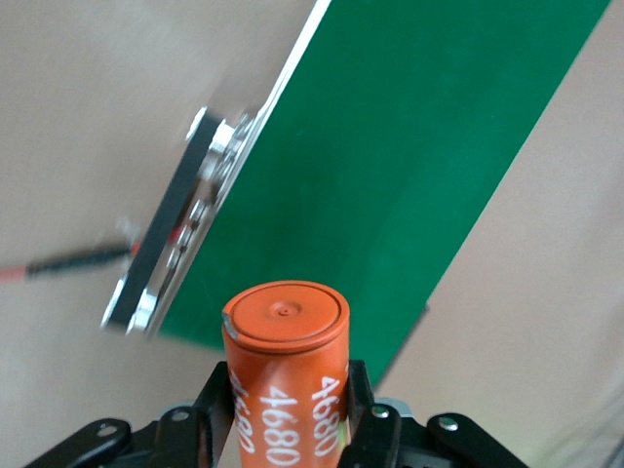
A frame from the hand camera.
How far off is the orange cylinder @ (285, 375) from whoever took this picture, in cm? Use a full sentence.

The orange cylinder @ (285, 375) has a depth from the camera of 11.9 centimeters.

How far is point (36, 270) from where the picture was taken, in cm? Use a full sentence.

From where the picture was taken, point (36, 270) is about 23.3 centimeters away.

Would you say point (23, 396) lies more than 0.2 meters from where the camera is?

yes

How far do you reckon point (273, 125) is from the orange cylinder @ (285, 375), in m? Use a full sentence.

The distance from point (273, 125) to the orange cylinder @ (285, 375) is 0.119 meters.

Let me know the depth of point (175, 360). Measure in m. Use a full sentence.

Relative to the camera, point (175, 360) sits at a depth of 0.283 meters.

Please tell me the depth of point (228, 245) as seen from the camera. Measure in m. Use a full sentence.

In camera coordinates, point (228, 245) has a depth of 0.197 meters.

